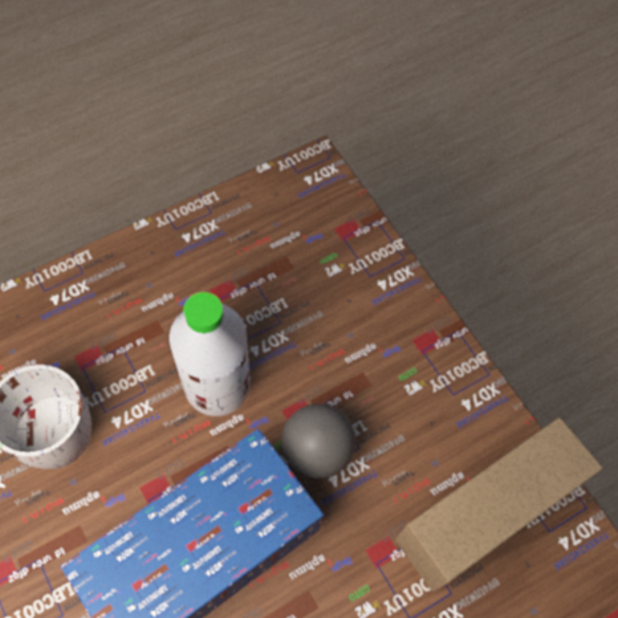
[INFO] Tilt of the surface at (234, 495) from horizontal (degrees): 0 deg
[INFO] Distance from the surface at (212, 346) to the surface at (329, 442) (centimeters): 13.3 cm
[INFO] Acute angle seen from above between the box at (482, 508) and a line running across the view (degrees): 35 deg
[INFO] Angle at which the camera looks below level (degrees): 63 deg
